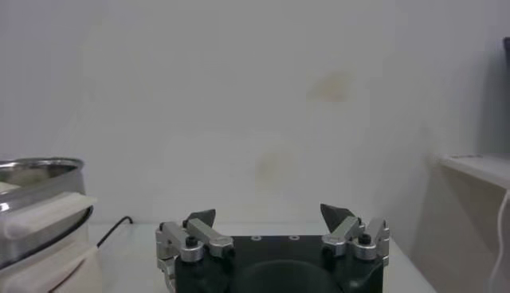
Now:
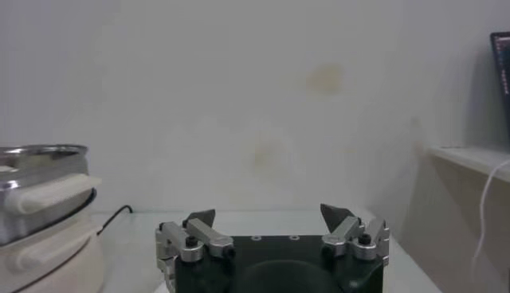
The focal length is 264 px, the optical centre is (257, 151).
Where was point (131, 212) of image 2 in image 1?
[132, 223]
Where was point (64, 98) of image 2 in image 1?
[64, 107]
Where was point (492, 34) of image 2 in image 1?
[505, 39]
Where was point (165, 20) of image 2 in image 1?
[165, 27]
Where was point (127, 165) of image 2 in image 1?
[127, 175]
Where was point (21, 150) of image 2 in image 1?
[15, 163]
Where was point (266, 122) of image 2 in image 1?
[270, 131]
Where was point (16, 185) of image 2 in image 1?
[7, 207]
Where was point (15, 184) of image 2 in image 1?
[6, 206]
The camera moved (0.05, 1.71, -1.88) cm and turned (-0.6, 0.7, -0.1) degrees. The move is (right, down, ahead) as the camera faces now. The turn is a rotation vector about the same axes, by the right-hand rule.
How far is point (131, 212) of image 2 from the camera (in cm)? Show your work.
In image 1: (132, 223)
Lens distortion: small
Without the rotation = (132, 223) rotated by (0.6, -0.7, 0.1) degrees = (128, 220)
Parallax in y = 220 - 212 = 8 px, too small to triangulate
Depth ≈ 69.1 cm
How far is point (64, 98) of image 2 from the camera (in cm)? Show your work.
In image 1: (64, 107)
Lens distortion: small
Without the rotation = (64, 107) rotated by (0.6, -0.7, 0.1) degrees = (59, 103)
Parallax in x = 59 - 64 = -5 px, too small to triangulate
Depth ≈ 65.1 cm
